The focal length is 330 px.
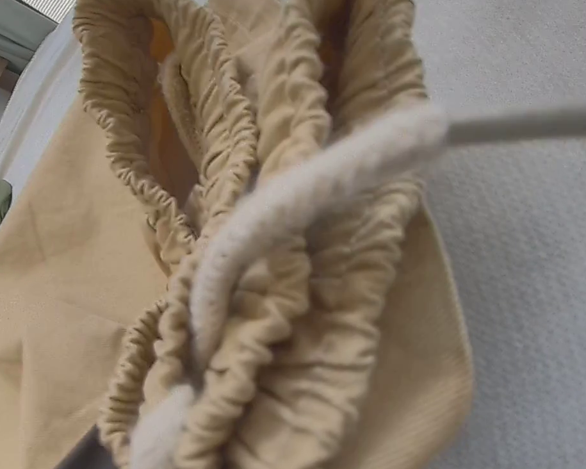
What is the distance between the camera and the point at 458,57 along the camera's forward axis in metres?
0.092

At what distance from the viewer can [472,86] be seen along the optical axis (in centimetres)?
8.8

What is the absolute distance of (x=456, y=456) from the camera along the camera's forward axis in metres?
0.066

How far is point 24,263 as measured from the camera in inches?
4.51

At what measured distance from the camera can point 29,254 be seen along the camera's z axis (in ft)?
0.378

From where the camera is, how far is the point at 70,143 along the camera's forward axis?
0.127 meters

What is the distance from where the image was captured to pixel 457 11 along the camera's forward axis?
9.5cm

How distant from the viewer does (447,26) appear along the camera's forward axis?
9.6 centimetres

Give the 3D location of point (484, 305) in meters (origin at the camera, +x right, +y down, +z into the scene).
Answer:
(0.044, 0.016, 0.074)

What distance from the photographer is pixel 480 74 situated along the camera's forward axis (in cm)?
8.8
